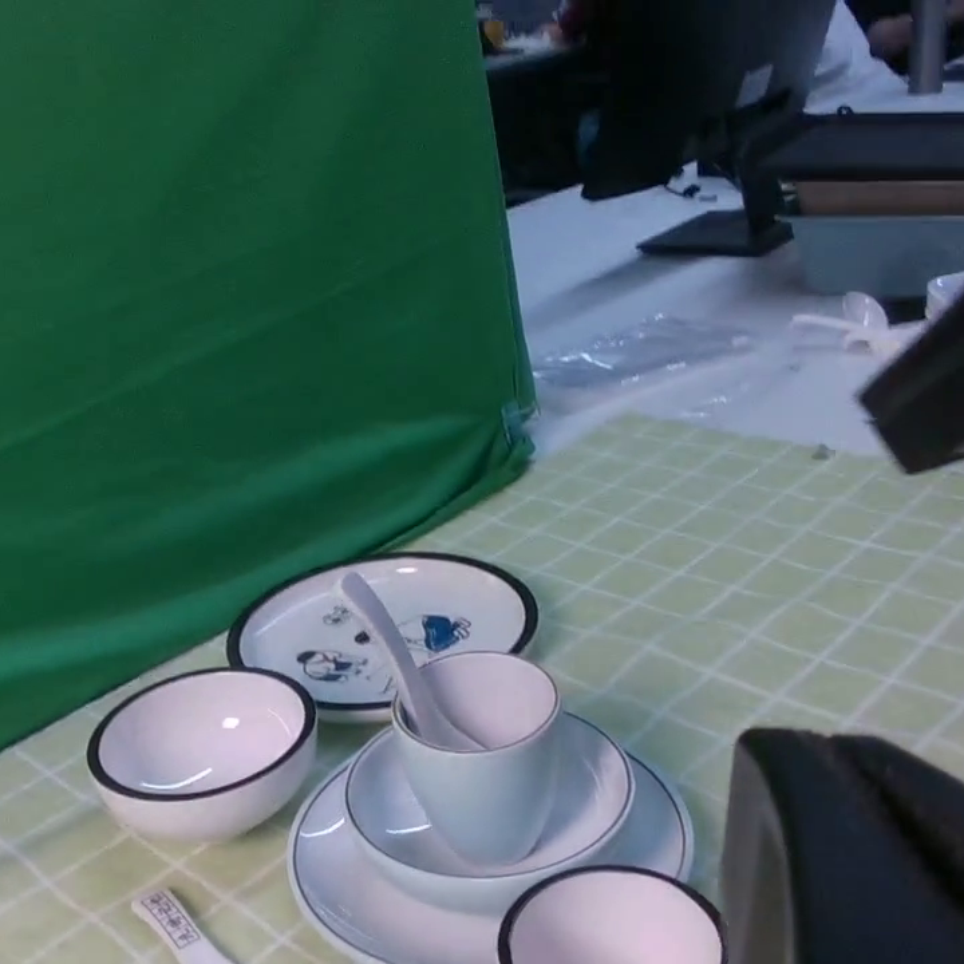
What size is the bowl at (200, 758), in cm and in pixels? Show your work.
True size ≈ 11.2 cm
Edge pixels: (87, 755), (313, 755)
Apparent size = 313 − 87 = 226 px
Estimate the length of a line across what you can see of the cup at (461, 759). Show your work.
True size ≈ 6.6 cm
Edge pixels: (402, 759), (558, 759)
Apparent size = 558 − 402 = 156 px
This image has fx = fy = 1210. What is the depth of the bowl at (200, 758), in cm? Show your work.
Depth = focal length × true size / apparent size = 1210 × 11.2 / 226 = 60.0 cm
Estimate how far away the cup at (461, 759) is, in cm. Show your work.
Depth = focal length × true size / apparent size = 1210 × 6.6 / 156 = 51.2 cm
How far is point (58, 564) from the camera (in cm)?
72.3
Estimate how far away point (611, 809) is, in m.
0.536
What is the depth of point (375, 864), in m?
0.533
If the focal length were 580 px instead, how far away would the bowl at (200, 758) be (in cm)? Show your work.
Depth = focal length × true size / apparent size = 580 × 11.2 / 226 = 28.7 cm
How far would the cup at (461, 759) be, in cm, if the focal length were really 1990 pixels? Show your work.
Depth = focal length × true size / apparent size = 1990 × 6.6 / 156 = 84.2 cm
